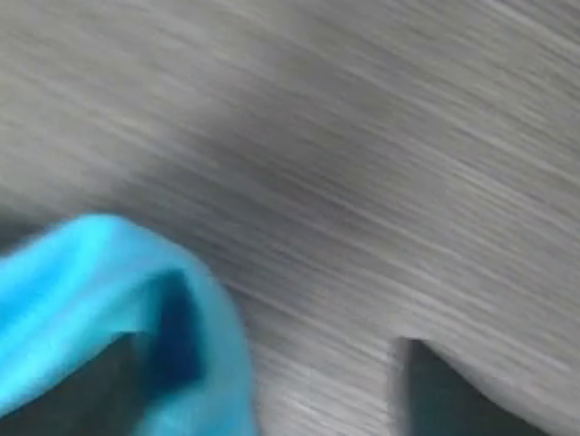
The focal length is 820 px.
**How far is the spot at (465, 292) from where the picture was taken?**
222 mm

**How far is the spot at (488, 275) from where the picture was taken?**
221 mm

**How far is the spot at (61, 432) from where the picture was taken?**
94 mm

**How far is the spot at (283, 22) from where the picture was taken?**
211 mm

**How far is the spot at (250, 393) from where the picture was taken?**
222 mm

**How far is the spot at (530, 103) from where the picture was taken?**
215 mm

